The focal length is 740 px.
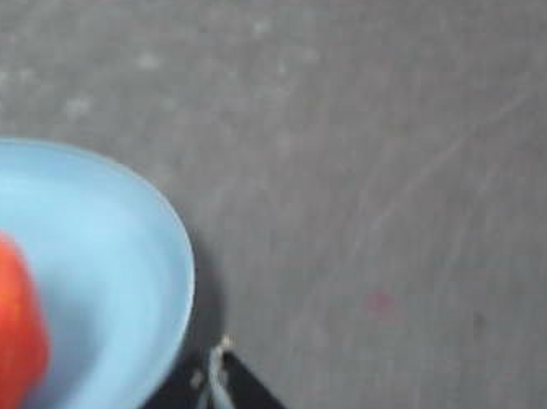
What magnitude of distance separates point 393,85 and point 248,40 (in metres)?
0.11

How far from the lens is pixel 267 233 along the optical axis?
0.33 metres

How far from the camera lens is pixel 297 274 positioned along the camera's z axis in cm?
31.0

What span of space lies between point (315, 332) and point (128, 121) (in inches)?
7.15

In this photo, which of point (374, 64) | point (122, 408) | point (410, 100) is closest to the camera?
point (122, 408)

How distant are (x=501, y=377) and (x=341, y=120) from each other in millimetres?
181

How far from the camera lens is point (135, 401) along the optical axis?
9.75 inches

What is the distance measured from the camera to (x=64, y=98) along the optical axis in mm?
424

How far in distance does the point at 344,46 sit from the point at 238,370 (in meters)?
0.39

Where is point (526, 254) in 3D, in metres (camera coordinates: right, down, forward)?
(0.106, 0.021, 0.323)

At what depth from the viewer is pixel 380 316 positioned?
11.46 inches

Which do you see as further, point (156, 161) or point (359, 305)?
point (156, 161)

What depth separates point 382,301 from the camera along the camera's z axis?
11.72 inches

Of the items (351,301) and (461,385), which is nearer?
(461,385)

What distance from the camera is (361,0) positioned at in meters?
0.54

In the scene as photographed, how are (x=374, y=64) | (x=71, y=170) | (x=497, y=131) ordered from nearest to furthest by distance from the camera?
(x=71, y=170) < (x=497, y=131) < (x=374, y=64)

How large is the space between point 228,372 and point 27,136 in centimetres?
30.7

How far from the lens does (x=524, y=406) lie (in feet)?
0.85

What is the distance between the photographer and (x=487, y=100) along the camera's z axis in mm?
429

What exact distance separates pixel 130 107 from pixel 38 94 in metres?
0.06

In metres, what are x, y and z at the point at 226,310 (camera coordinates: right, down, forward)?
(-0.019, 0.042, 0.292)

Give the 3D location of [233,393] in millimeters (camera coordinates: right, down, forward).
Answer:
(-6, 28, 109)
